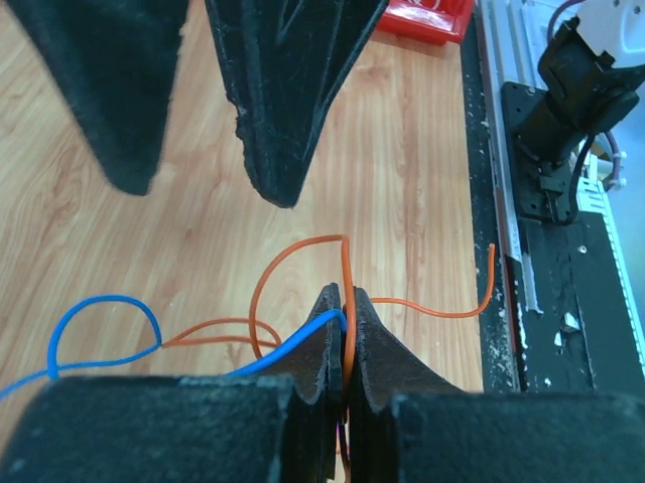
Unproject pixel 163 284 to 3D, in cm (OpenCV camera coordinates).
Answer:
(-12.4, 3.4, 35.1)

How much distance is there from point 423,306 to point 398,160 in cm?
16.1

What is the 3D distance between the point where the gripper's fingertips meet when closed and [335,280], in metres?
0.226

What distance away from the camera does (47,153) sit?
39.0 centimetres

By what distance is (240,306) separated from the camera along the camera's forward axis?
352mm

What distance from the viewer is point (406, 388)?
0.069 metres

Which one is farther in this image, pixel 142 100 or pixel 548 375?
pixel 548 375

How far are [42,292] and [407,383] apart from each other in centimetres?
34.2

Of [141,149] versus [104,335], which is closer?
[141,149]

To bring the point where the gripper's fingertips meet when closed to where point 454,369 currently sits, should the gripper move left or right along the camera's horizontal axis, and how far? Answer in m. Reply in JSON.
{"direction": "right", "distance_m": 0.101}

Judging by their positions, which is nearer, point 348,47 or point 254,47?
point 254,47

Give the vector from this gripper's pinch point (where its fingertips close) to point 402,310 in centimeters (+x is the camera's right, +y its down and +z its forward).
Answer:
(6.1, 4.1, 22.3)

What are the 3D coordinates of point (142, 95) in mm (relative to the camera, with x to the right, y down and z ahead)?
(-51, -41, 126)

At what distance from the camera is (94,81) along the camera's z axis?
0.369ft

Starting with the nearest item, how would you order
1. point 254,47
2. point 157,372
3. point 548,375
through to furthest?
point 254,47 < point 157,372 < point 548,375

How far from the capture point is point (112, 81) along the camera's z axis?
0.117 m

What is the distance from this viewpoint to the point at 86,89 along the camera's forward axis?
11.2 cm

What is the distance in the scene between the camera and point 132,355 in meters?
0.322

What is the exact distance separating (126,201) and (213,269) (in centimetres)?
9.7

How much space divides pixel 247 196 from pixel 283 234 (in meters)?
0.050

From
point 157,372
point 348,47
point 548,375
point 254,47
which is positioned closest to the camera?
point 254,47

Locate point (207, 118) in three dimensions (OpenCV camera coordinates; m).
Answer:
(-0.113, -0.122, 0.437)

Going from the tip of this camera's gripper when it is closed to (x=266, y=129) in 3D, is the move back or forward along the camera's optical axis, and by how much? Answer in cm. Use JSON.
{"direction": "back", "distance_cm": 5.7}

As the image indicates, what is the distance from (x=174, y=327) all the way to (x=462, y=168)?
32.5 cm

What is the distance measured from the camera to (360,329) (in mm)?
103

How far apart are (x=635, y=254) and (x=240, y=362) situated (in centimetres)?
41.4

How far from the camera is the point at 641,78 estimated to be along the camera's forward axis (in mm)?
358
